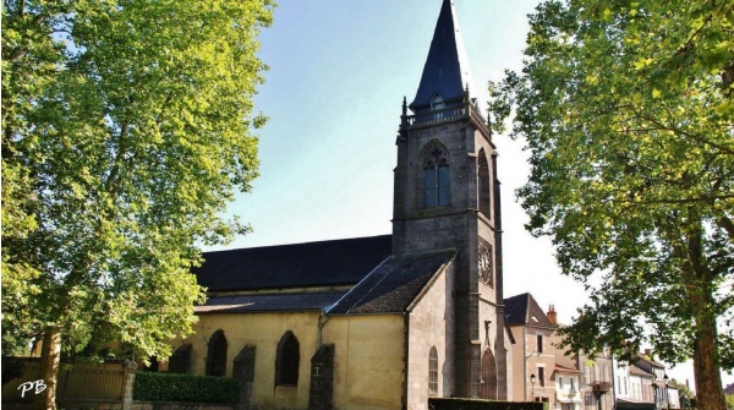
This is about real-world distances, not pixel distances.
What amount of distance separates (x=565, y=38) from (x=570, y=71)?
365cm

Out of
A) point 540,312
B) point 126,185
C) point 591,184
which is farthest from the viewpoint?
point 540,312

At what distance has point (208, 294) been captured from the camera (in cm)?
3102

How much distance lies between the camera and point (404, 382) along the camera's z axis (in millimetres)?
19391

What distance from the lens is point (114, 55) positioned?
569 inches

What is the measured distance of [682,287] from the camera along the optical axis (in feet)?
43.1

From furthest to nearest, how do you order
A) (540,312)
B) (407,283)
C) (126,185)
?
(540,312) → (407,283) → (126,185)

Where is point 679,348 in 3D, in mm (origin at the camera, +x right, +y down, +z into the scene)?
(8482, 3884, 15023)

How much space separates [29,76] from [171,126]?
3.66 metres

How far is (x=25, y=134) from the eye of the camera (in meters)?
12.5

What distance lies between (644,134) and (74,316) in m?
13.4

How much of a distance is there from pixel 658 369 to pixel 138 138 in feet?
247

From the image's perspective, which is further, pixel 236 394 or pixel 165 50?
pixel 236 394

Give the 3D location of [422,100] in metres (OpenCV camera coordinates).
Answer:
(2.86, -5.34, 28.41)

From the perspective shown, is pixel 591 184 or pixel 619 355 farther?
pixel 619 355

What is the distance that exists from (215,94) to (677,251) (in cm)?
1371

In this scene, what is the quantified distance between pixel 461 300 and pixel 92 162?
15834mm

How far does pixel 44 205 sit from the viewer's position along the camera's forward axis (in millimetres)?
13266

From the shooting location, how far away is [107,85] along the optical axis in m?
13.9

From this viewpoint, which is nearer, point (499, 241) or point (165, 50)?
point (165, 50)

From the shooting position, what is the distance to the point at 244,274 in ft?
102

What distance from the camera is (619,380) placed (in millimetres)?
59062

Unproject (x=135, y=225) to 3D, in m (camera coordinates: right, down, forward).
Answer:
(-5.87, 0.53, 14.01)
